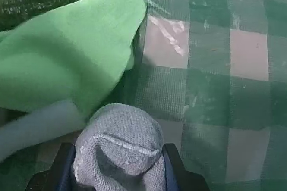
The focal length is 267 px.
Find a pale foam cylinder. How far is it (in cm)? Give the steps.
Location: (29, 132)
Endpoints: (22, 116), (34, 145)
Apparent size = √((34 - 22)² + (145 - 116)²) = 31 px
Physical size ≈ 1.7 cm
Distance = focal length × physical size / apparent size = 267 × 1.7 / 31 = 14.6 cm
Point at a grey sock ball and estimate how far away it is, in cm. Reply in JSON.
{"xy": [120, 176], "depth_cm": 9.5}
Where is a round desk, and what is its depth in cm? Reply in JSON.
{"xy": [279, 21], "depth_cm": 17.1}
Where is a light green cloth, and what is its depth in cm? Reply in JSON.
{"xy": [51, 60], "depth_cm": 13.5}
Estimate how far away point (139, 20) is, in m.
0.169
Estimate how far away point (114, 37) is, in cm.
15.3
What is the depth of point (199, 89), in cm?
16.3
